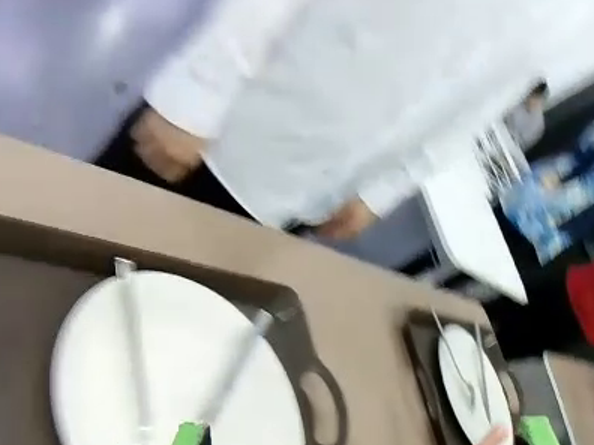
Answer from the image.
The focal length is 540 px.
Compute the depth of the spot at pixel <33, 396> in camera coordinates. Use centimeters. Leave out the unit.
35.9
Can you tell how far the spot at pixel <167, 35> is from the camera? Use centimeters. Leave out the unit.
240.2
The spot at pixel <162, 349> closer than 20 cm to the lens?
No
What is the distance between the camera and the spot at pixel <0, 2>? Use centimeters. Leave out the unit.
168.4
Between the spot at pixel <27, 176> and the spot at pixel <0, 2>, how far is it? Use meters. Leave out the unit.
1.683
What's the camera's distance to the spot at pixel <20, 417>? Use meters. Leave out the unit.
0.342
